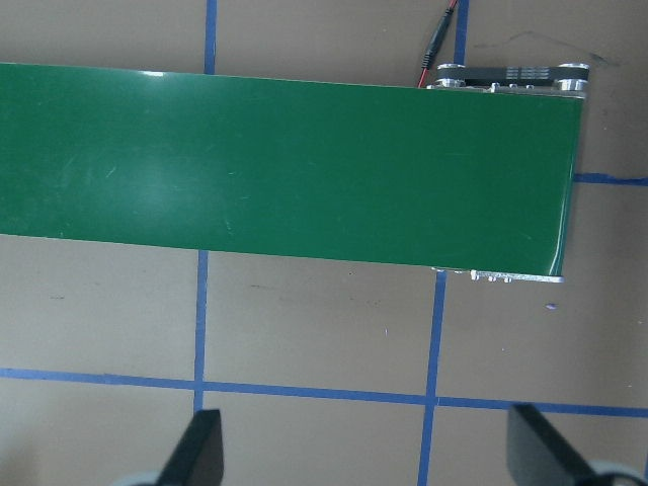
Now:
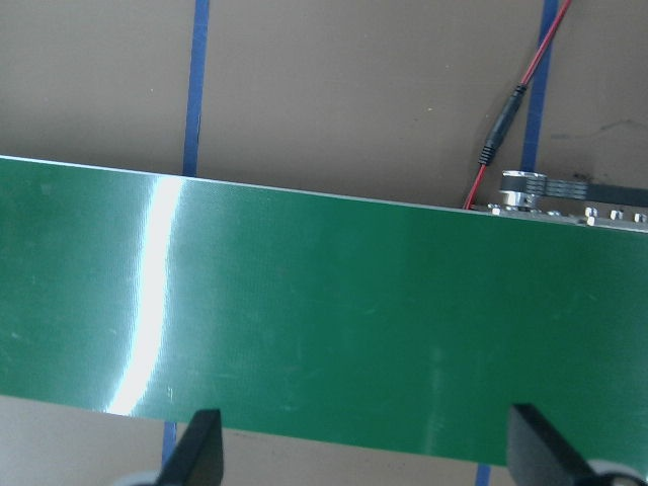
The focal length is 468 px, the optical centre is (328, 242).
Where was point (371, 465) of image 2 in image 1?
[354, 303]
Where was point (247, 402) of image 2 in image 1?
[261, 234]
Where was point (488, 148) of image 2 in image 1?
[428, 55]
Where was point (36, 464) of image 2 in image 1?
[98, 320]
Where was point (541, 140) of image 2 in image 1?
[467, 48]
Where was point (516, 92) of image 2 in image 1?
[446, 13]
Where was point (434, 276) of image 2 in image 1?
[389, 135]
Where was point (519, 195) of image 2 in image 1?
[449, 81]
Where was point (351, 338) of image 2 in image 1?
[333, 183]
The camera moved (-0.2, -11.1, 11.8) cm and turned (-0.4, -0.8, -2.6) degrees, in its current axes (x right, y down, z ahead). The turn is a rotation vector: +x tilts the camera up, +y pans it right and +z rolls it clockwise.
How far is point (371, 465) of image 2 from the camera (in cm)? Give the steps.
Match in image 1: (354, 303)
Lens distortion: small
Corrected for the turn = (354, 303) rotated by (0.4, 0.8, 2.6) degrees = (358, 301)
Disparity in y = 301 − 465 = -164 px
Pixels from centre = 301 − 242 = 59 px
Depth = (focal length × move down − pixels from centre × move ahead) ÷ disparity = (468 × (-11.1) − 59 × 11.8) ÷ (-164) = (-5194.8 − 696.2) ÷ (-164) = -5891 ÷ (-164) = 35.9 cm
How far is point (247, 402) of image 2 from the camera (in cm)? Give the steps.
Match in image 1: (261, 234)
Lens distortion: small
Corrected for the turn = (261, 234) rotated by (0.4, 0.8, 2.6) degrees = (268, 228)
Disparity in y = 228 − 402 = -174 px
Pixels from centre = 228 − 242 = -14 px
Depth = (focal length × move down − pixels from centre × move ahead) ÷ disparity = (468 × (-11.1) − (-14) × 11.8) ÷ (-174) = (-5194.8 − (-165.2)) ÷ (-174) = -5029.6 ÷ (-174) = 28.9 cm
